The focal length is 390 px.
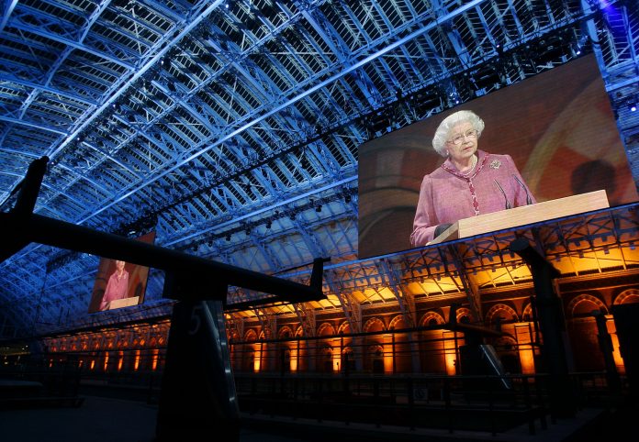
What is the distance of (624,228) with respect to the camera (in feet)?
59.1

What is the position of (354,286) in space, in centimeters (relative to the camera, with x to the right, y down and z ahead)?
(241, 447, 2673)

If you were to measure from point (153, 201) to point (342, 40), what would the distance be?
19.8m

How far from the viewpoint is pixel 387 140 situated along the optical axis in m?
15.9

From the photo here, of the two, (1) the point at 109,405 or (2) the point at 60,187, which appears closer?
(1) the point at 109,405

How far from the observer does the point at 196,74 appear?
2045cm

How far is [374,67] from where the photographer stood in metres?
18.1

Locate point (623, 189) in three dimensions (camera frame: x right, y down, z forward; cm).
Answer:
(827, -86, 1068)

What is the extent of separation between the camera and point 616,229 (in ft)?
58.6

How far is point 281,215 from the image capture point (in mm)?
25172

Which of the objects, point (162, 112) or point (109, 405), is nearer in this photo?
point (109, 405)

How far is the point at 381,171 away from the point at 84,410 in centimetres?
1207

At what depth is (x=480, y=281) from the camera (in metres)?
23.4

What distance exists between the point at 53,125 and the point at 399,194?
2219 cm

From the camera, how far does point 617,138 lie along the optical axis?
434 inches

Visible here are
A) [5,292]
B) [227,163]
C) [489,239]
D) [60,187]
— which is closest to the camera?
[489,239]

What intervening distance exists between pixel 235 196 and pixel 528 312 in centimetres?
1924

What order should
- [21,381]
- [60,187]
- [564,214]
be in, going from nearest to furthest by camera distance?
[21,381] → [564,214] → [60,187]

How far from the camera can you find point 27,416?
7.10m

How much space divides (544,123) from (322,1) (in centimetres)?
925

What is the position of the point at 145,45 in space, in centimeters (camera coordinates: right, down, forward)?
(-813, -822, 1836)

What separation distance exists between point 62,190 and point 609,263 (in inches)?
1458
